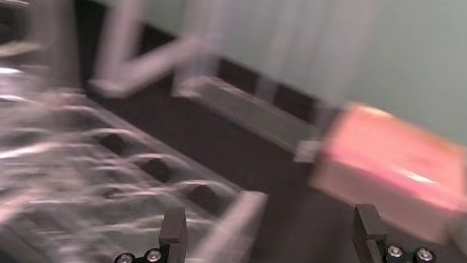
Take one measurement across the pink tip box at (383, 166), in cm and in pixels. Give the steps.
Real span ≈ 12.1 cm
Opposite edges: (326, 141), (463, 202)
Span in pixels = √((463 - 326)² + (202 - 141)²) = 150 px
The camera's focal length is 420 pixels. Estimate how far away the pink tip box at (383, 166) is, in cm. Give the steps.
Distance = focal length · real span / span in pixels = 420 · 12.1 / 150 = 33.9 cm
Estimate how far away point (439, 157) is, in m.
0.378
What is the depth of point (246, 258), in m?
0.315
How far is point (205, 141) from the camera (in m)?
0.411
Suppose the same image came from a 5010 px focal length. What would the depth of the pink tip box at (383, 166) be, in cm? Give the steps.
Distance = focal length · real span / span in pixels = 5010 · 12.1 / 150 = 404.1 cm
